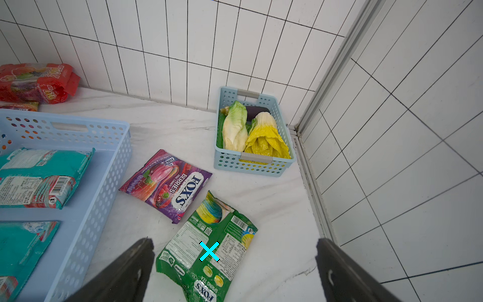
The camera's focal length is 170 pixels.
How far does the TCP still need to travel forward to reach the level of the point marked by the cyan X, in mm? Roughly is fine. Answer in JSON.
{"value_mm": 143}
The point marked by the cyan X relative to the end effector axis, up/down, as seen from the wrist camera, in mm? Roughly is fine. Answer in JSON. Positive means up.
{"up_mm": -210}
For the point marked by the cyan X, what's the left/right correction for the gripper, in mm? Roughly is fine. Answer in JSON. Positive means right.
{"right_mm": -49}
